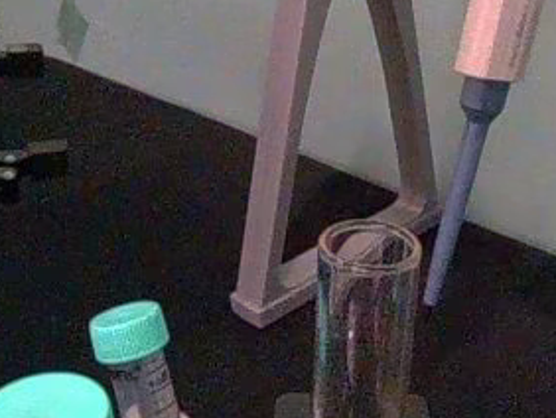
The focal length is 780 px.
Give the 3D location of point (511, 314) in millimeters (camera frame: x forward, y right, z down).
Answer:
(426, 129, 58)

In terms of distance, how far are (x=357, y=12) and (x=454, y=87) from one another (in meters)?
0.092

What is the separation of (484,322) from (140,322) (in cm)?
25.0

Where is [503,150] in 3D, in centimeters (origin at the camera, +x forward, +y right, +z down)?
(48.4, 14.3, -3.7)

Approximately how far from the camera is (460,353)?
0.401 meters

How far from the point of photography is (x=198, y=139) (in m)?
0.662

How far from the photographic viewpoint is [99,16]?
79.0cm

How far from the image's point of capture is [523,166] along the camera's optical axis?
1.565 ft

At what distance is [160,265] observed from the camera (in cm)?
49.1

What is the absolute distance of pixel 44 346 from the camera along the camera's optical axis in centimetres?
42.3

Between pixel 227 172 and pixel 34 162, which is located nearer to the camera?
pixel 34 162

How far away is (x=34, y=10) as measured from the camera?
0.889 metres

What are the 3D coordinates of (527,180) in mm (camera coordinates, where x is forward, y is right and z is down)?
(478, 156, -18)

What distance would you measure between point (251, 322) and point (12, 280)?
15.5 cm

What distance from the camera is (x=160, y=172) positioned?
1.988ft

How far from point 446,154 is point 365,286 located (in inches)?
16.06

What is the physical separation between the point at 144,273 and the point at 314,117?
19.9 cm

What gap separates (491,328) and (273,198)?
0.137 m

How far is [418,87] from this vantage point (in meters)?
0.457
